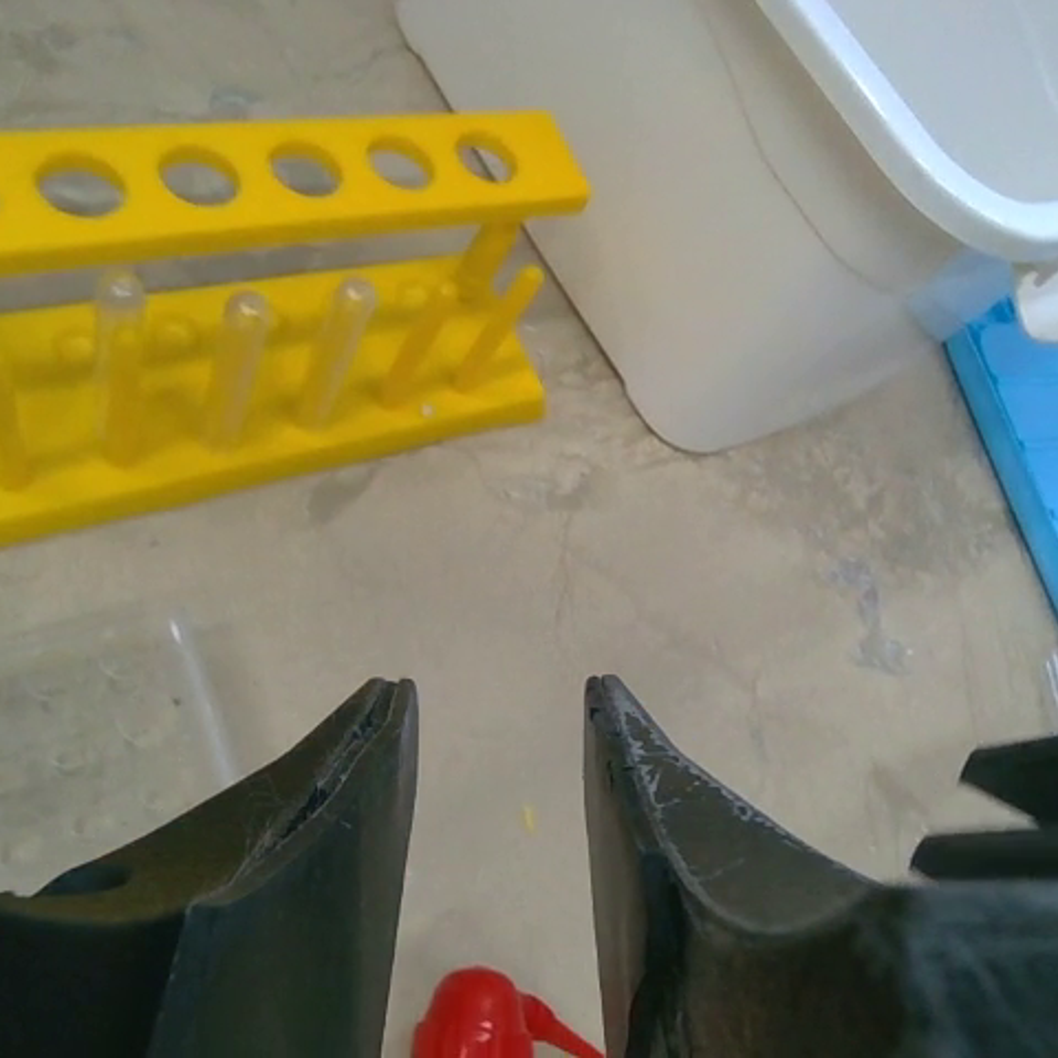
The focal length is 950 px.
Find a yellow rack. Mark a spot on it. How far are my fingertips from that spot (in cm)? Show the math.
Where the fingertips would meet: pixel (499, 693), depth ≈ 14.8 cm
Yellow rack: pixel (9, 450), depth ≈ 26.5 cm
Forward = object depth - fingertip depth = 26.5 - 14.8 = 11.7 cm
Right of the fingertips ≈ -14.4 cm
Down from the fingertips ≈ -4.9 cm
Total distance = sqrt(forward^2 + right^2 + down^2) = sqrt(11.7^2 + (-14.4)^2 + (-4.9)^2) = 19.2 cm
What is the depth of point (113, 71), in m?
0.382
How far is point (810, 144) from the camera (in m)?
0.293
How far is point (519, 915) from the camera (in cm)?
30.8
